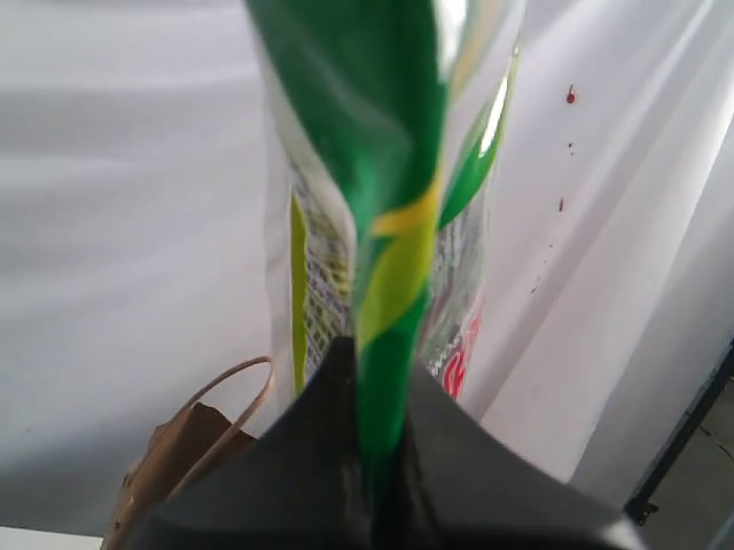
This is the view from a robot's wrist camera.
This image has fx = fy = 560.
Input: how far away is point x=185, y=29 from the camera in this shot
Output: I'd estimate 544 mm.
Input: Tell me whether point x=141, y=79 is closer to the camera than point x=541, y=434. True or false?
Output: True
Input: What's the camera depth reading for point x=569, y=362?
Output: It's roughly 757 mm from the lens.
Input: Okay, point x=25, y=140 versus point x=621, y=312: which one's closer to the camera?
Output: Point x=25, y=140, it seems.
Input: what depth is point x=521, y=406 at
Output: Roughly 788 mm from the viewpoint.
